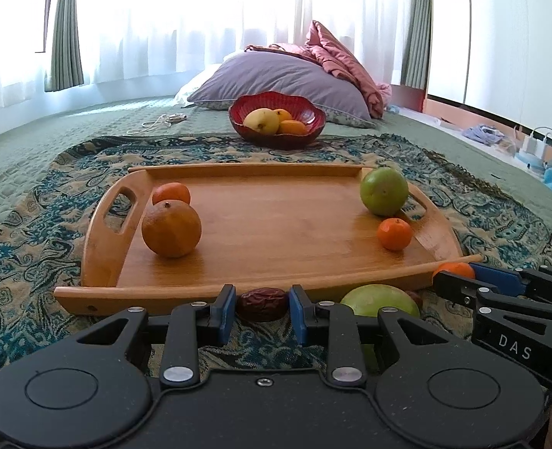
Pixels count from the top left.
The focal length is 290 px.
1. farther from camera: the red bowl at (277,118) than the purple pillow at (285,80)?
no
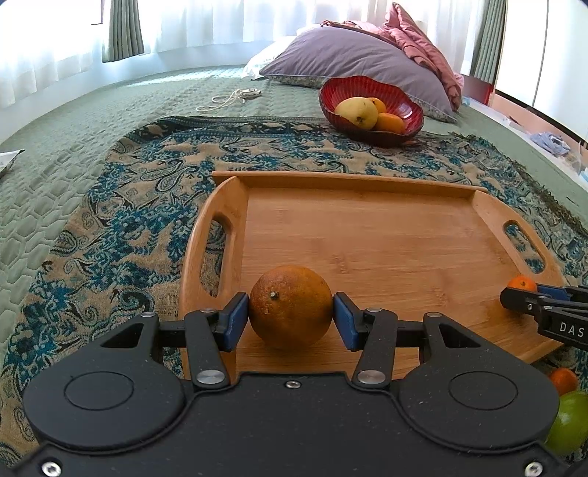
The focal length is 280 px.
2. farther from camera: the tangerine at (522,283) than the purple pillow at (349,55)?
no
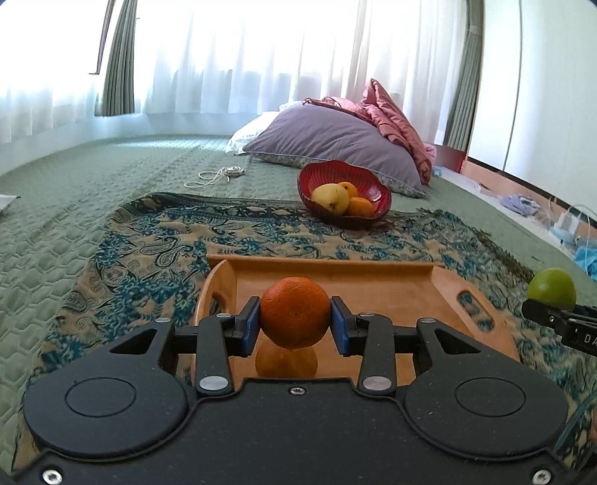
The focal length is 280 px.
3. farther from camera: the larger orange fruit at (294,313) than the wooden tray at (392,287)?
no
